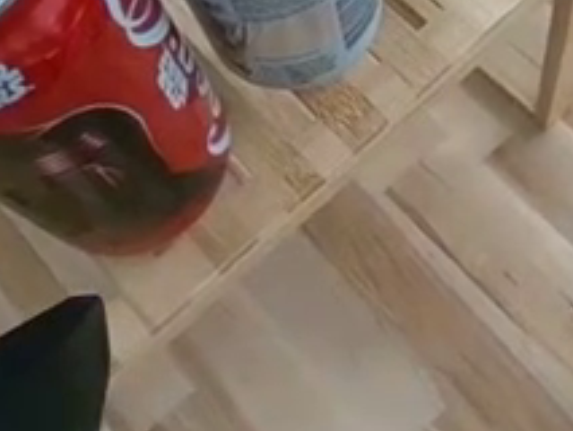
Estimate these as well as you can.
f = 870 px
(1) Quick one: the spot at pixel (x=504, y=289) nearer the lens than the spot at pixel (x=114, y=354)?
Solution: no
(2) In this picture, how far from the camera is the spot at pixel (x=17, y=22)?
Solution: approx. 161 millimetres
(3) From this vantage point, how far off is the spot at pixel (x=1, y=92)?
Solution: approx. 167 millimetres
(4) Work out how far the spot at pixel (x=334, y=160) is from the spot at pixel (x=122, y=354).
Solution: approx. 86 millimetres
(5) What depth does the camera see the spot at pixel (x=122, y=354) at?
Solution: approx. 262 millimetres
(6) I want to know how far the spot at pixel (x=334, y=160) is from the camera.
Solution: approx. 267 millimetres
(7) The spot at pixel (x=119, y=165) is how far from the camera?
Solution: approx. 210 millimetres
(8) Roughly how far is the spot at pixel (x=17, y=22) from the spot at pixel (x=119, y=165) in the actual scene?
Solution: approx. 55 millimetres
